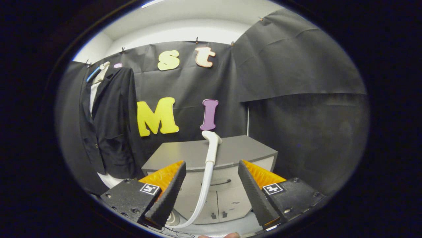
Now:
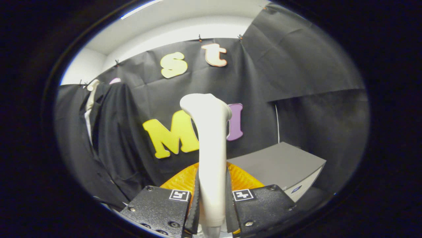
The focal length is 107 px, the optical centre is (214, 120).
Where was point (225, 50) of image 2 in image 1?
[214, 54]
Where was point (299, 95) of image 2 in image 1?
[265, 97]
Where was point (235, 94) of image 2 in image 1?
[214, 92]
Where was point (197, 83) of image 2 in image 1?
[184, 78]
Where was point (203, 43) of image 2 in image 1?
[198, 46]
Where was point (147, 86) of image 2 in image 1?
[143, 74]
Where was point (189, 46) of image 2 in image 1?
[185, 46]
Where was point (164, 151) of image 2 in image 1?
[145, 130]
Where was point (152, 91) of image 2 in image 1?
[146, 79]
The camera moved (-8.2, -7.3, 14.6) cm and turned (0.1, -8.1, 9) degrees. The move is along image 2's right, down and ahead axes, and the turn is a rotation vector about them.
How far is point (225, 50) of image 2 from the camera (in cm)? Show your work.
Same point in image 1: (214, 54)
Lens distortion: too large to triangulate
Estimated depth ≈ 72.0 cm
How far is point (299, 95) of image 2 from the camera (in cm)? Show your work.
Same point in image 1: (265, 97)
Lens distortion: too large to triangulate
Estimated depth ≈ 42.4 cm
